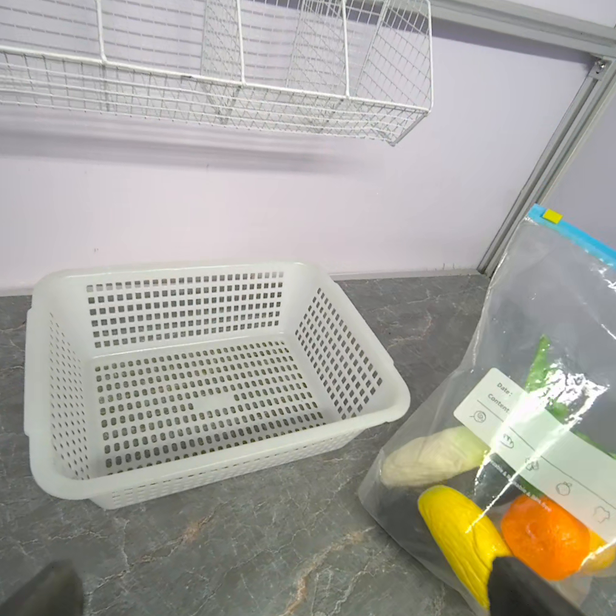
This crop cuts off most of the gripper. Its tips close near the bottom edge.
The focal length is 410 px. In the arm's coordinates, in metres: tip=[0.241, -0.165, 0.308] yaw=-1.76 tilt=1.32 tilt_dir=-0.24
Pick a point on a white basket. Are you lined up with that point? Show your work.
White basket: at (201, 374)
Where the gripper would land, going straight down: below the picture
Offset right in the picture: about -0.033 m
Offset up in the picture: about 0.338 m
Picture right, in the arm's axes = (cos(yaw), sin(yaw)) = (cos(-1.76), sin(-1.76)) = (-0.188, -0.982)
Picture up, in the arm's axes = (-sin(yaw), cos(yaw)) = (0.982, -0.188)
Move = offset right * picture right + offset up * picture up = -0.033 * (-0.188, -0.982) + 0.338 * (0.982, -0.188) = (0.338, -0.031) m
Goal = tip + move = (0.241, -0.165) + (0.338, -0.031) = (0.579, -0.196) m
Distance to move = sqrt(0.338^2 + (-0.031)^2) = 0.339 m
Lined up (within 0.02 m)? 0.339 >= 0.02, so no
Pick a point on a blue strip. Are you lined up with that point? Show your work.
Blue strip: at (568, 232)
Where the gripper would land, going straight down: below the picture
Offset right in the picture: about 0.268 m
Offset up in the picture: about 0.296 m
Picture right, in the arm's axes = (cos(yaw), sin(yaw)) = (cos(-1.76), sin(-1.76)) = (-0.188, -0.982)
Picture up, in the arm's axes = (-sin(yaw), cos(yaw)) = (0.982, -0.188)
Move = offset right * picture right + offset up * picture up = 0.268 * (-0.188, -0.982) + 0.296 * (0.982, -0.188) = (0.240, -0.319) m
Goal = tip + move = (0.241, -0.165) + (0.240, -0.319) = (0.481, -0.484) m
Distance to move = sqrt(0.240^2 + (-0.319)^2) = 0.399 m
Lined up (within 0.02 m)? 0.399 >= 0.02, so no
